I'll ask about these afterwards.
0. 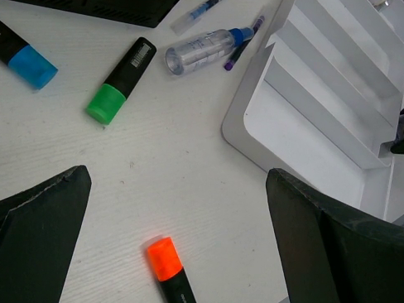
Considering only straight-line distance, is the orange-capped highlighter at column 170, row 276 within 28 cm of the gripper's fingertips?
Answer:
Yes.
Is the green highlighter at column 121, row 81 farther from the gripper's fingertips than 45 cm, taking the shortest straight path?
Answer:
No.
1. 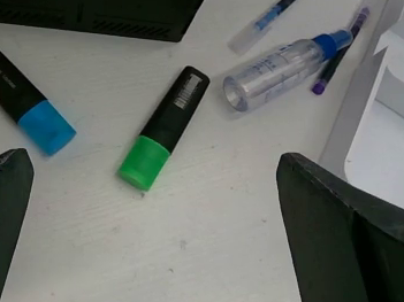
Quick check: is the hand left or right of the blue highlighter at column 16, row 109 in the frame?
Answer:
Right.
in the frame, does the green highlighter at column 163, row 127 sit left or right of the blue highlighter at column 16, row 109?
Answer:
Right.
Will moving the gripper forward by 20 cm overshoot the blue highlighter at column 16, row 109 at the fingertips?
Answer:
Yes.
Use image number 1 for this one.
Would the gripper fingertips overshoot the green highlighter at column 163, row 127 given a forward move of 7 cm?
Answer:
No.
